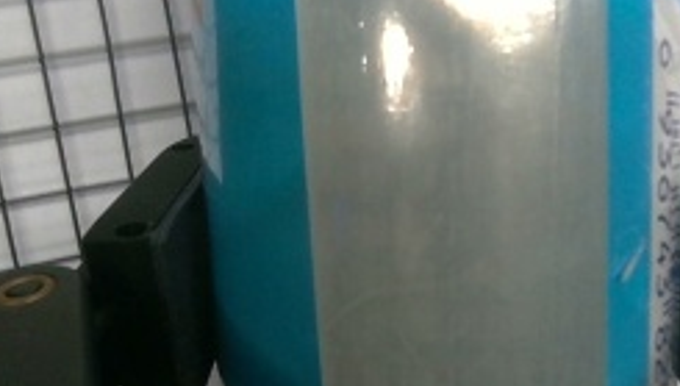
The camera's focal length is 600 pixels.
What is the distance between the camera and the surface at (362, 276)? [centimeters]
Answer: 6.9 cm
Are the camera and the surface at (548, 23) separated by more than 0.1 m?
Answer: no
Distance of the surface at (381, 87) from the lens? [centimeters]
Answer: 6.7 cm
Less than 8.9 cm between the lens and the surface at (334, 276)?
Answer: yes
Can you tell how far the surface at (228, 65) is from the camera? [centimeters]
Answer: 7.3 cm
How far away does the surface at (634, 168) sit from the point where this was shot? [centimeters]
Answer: 6.9 cm
